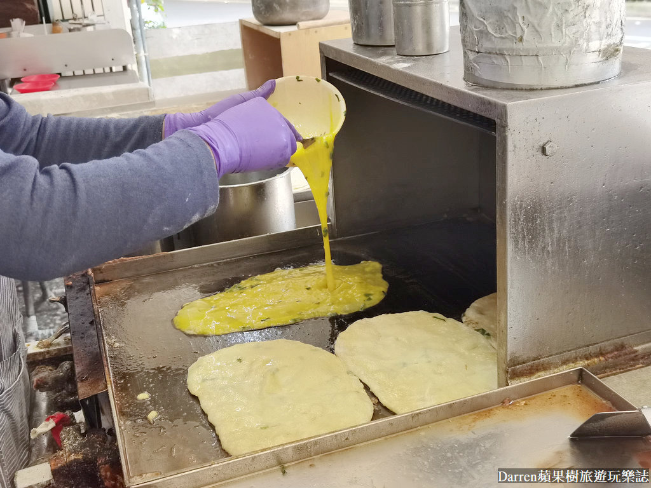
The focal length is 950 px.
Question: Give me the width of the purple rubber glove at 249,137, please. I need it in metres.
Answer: roughly 0.09m

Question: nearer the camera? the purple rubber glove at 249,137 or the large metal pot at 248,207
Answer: the purple rubber glove

